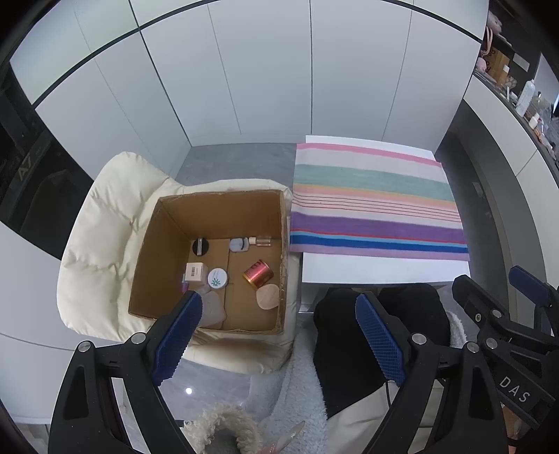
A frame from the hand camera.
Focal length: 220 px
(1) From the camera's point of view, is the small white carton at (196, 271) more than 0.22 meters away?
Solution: yes
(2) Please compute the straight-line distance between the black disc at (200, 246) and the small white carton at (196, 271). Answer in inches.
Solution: 3.5 inches
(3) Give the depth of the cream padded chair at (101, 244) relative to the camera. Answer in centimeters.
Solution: 40.4 centimeters
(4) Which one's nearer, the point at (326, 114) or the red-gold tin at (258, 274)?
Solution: the red-gold tin at (258, 274)
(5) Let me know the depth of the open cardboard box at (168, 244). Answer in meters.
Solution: 0.488 meters
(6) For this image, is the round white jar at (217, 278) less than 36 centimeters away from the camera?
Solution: no
